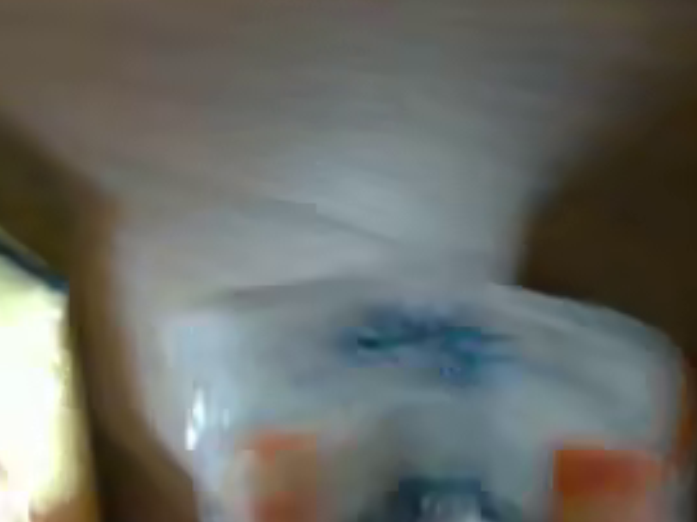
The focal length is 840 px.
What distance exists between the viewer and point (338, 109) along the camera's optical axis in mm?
108

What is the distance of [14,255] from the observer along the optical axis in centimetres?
19.0

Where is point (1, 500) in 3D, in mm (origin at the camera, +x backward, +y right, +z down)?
(-231, -95, 66)

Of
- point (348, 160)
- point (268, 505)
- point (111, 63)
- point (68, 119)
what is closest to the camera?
point (268, 505)

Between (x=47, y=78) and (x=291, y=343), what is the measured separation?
0.107m

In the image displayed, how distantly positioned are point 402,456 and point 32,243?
0.159 m

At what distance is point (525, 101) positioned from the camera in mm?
85

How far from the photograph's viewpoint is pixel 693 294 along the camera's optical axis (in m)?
0.079

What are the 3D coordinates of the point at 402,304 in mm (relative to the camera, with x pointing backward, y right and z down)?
(-88, 6, 5)

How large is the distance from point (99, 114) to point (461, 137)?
0.089 m

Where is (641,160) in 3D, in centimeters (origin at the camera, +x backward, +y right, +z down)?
(-7.8, 2.8, -0.9)

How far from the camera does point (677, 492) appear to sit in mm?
85

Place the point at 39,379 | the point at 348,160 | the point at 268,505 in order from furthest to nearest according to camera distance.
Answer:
1. the point at 39,379
2. the point at 348,160
3. the point at 268,505

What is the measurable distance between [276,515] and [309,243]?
0.052 meters

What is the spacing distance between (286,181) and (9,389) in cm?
11.1

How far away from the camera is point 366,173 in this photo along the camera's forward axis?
10.8 cm

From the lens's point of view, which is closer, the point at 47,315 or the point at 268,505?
the point at 268,505

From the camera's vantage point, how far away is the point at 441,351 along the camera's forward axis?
0.275ft

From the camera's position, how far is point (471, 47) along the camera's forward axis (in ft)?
0.288

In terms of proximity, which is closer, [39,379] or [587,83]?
[587,83]

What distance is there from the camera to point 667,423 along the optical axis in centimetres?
8.0

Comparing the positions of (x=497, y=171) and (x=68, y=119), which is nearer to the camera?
(x=497, y=171)
